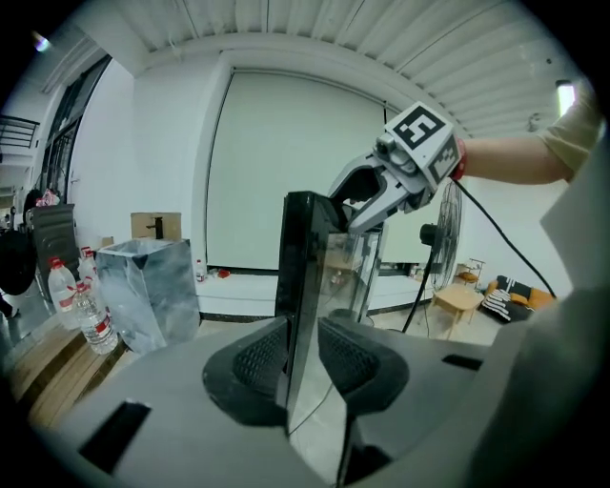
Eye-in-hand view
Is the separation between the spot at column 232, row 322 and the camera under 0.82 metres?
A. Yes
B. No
B
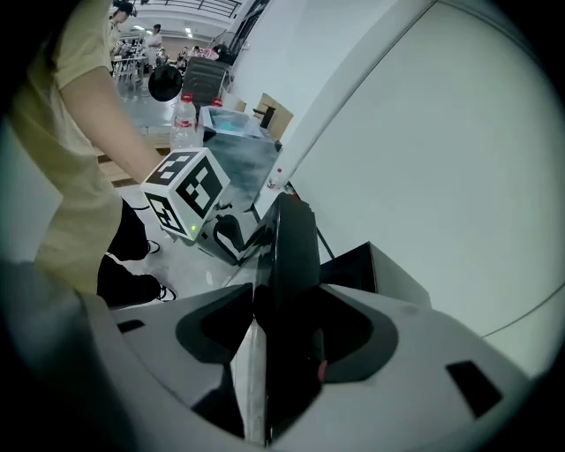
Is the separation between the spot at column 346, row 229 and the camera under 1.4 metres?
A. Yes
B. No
A
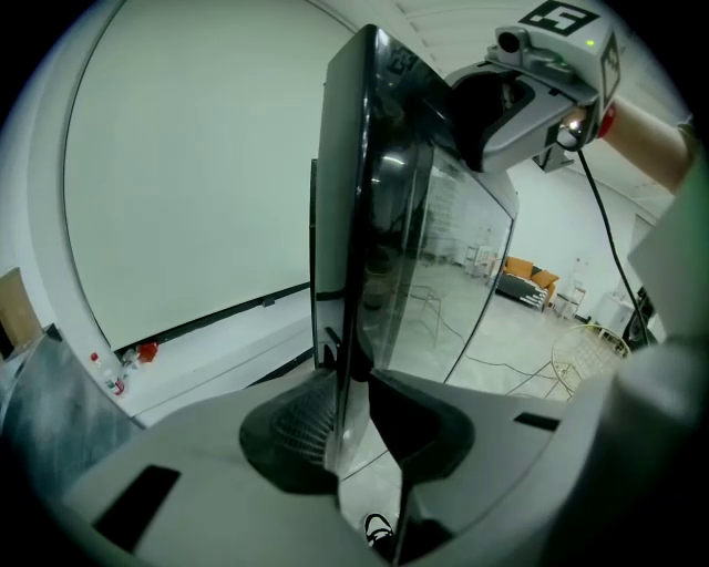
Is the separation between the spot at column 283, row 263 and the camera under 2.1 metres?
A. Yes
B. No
A
